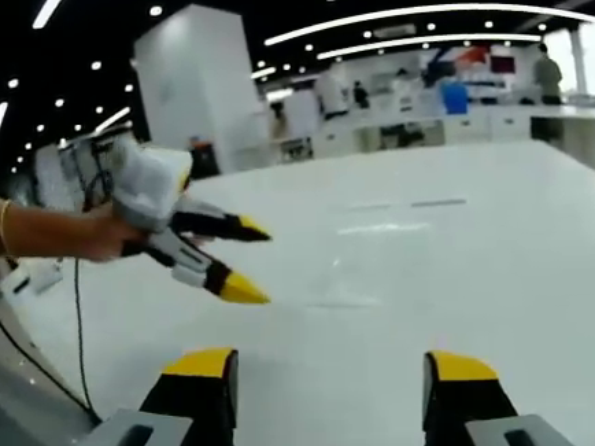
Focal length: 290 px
sensor-to-pixel <209, 103> distance:
7.5ft
sensor-to-bag @ <368, 260> distance:
1.4ft
sensor-to-pixel <289, 373> distance:
0.9ft
sensor-to-pixel <255, 146> distance:
8.8ft
sensor-to-pixel <317, 435> distance:
0.6ft
sensor-to-pixel <514, 40> distance:
11.0ft
camera proximity pixel <244, 111> vs pixel <191, 4>:
Pixel <191, 4>
